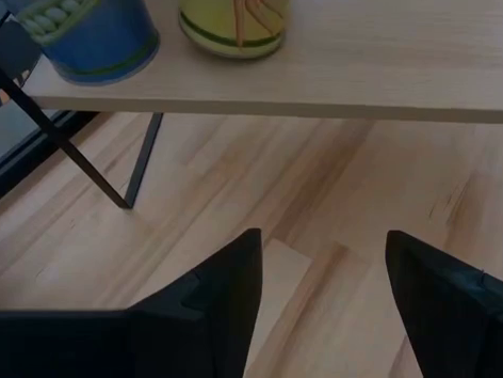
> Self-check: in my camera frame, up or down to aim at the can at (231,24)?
Up
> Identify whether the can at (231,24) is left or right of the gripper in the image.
Left
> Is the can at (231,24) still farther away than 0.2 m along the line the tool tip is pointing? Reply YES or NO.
NO
